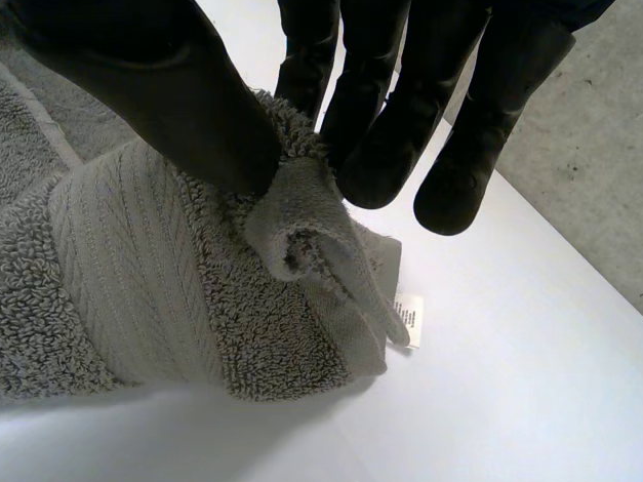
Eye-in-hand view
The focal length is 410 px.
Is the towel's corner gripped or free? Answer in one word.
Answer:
Gripped
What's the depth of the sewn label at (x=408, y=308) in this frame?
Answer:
about 0.296 metres
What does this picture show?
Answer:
A black robotic hand is pinching the corner of a grey towel on a white surface.
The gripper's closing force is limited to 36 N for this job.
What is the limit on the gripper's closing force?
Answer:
The closing force is limited to 36 N.
